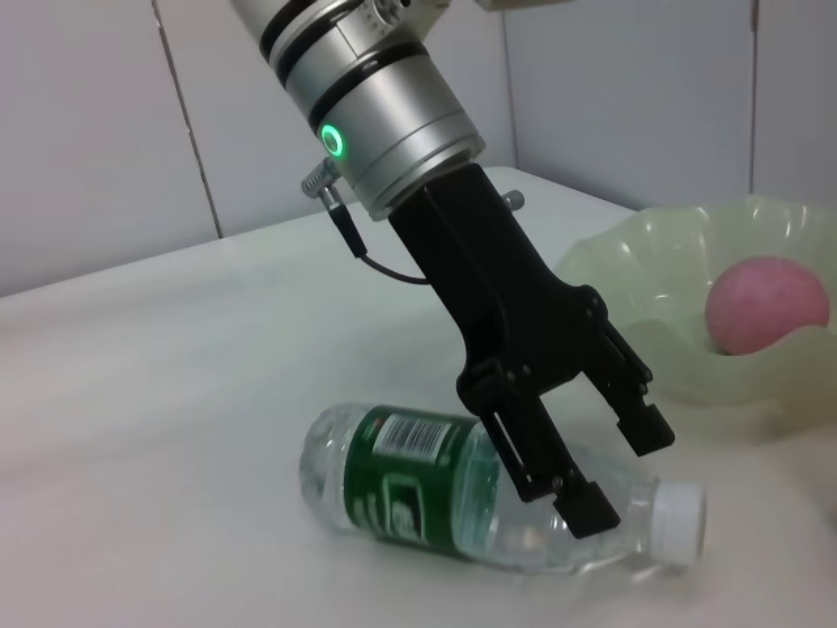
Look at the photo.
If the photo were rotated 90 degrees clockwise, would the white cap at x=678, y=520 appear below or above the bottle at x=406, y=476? below
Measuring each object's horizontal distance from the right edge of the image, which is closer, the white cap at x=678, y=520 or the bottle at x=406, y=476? the white cap
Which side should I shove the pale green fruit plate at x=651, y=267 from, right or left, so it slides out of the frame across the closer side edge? left
